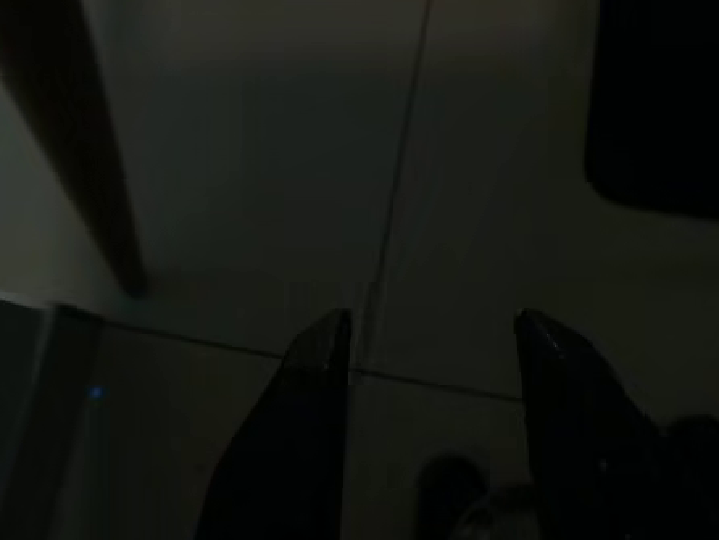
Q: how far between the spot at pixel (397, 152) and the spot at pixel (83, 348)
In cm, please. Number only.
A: 37.8
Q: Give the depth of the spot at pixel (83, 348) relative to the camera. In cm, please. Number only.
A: 64.0
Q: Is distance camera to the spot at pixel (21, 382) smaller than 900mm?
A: yes
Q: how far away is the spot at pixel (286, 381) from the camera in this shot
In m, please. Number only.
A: 0.085
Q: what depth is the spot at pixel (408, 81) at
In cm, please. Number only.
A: 71.9
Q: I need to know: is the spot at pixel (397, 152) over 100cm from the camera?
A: no
